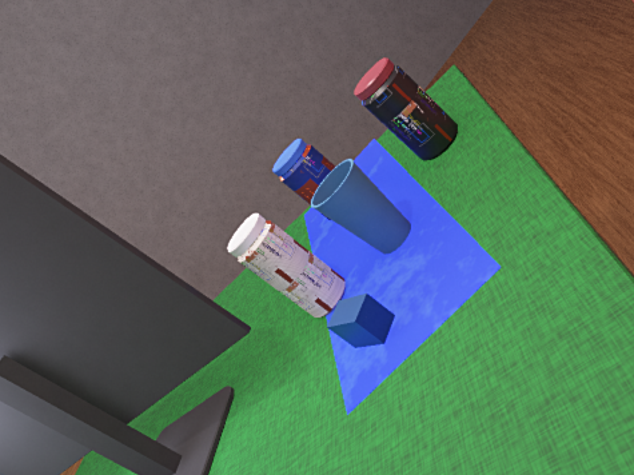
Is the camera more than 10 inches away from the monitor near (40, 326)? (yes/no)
Yes
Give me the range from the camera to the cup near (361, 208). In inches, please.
24.1
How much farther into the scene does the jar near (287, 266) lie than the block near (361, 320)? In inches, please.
4.5
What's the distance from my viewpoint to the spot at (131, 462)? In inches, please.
28.6
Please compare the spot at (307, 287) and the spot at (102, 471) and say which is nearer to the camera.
spot at (307, 287)
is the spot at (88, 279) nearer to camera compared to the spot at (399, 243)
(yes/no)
Yes
